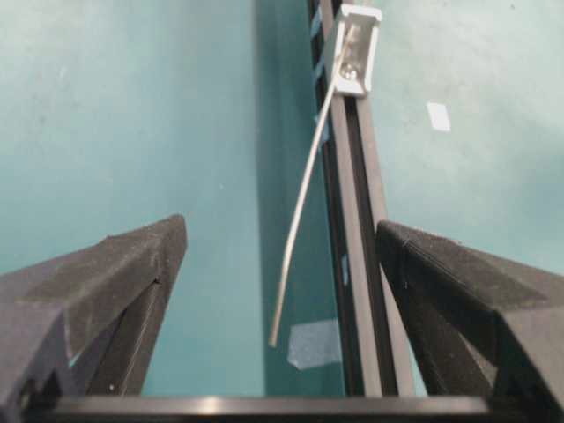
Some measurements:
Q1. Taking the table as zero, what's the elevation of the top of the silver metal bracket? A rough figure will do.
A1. ~6 cm

